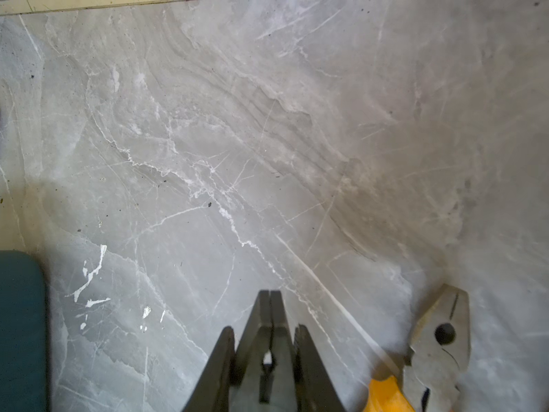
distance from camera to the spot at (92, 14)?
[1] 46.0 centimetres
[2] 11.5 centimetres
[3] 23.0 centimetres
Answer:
3
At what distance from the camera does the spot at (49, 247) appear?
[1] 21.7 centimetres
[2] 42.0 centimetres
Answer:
1
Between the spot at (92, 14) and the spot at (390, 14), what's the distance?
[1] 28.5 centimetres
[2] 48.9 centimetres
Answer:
1
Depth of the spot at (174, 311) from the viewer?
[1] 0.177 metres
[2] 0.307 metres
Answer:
1
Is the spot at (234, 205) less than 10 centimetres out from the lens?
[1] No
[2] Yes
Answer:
1
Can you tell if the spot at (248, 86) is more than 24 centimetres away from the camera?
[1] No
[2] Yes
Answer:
1
